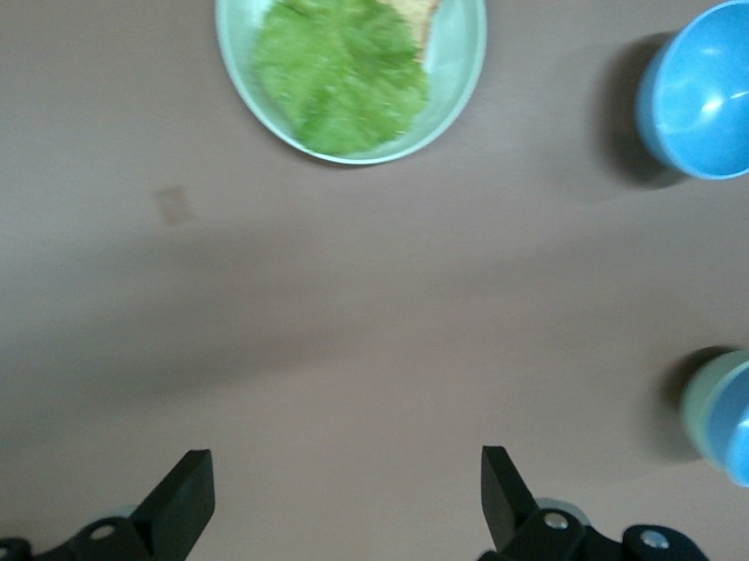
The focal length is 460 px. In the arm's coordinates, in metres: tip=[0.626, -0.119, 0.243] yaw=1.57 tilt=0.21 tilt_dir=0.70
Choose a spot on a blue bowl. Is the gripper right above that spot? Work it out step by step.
Blue bowl: pixel (693, 96)
Going straight down, the gripper lands at: (326, 285)
Error right in the picture ≈ 0.332 m
Error up in the picture ≈ 0.159 m
Picture right, in the arm's axes = (cos(yaw), sin(yaw)) = (cos(1.57), sin(1.57)) = (0.001, 1.000)
Picture up, in the arm's axes = (-sin(yaw), cos(yaw)) = (-1.000, 0.001)
Move = error right × picture right + error up × picture up = 0.332 × (0.001, 1.000) + 0.159 × (-1.000, 0.001) = (-0.159, 0.332) m
Target = tip + move = (0.626, -0.119) + (-0.159, 0.332) = (0.467, 0.213) m
Length of the move = √((-0.159)² + 0.332²) = 0.368 m
Lined up (within 0.02 m)? 0.368 ≥ 0.02, so no
